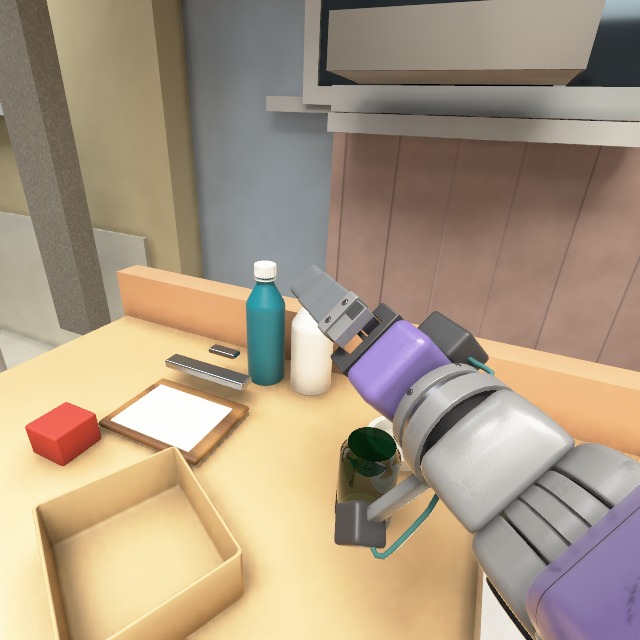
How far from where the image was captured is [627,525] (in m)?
0.09

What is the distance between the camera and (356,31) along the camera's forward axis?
2.235 ft

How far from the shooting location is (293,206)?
1.36 m

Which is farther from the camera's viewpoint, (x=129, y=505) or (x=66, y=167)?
(x=66, y=167)

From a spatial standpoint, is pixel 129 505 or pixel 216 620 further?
pixel 129 505

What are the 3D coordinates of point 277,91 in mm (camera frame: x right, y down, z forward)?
(-134, -721, 1231)

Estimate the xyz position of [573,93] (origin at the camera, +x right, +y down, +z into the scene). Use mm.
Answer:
(539, -482, 830)

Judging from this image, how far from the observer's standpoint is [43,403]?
1.709ft

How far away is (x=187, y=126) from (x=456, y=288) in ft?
3.54

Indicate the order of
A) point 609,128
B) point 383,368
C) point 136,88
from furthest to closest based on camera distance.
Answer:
point 136,88
point 609,128
point 383,368

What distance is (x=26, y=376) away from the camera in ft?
1.88

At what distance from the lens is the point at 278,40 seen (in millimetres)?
1173

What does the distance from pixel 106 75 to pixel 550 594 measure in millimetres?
1688

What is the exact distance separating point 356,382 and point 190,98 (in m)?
1.47

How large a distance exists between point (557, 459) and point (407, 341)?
0.09m

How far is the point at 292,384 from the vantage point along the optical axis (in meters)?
0.57

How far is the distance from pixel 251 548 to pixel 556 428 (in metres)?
0.30

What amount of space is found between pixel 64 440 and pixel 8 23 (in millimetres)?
1136

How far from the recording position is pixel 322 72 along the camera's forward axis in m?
1.09

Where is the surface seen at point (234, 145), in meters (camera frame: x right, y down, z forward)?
(-0.298, -0.608, 1.359)

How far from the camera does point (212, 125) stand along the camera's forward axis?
1364 mm

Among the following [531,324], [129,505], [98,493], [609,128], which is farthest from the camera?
[531,324]

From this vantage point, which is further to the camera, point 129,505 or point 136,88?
point 136,88
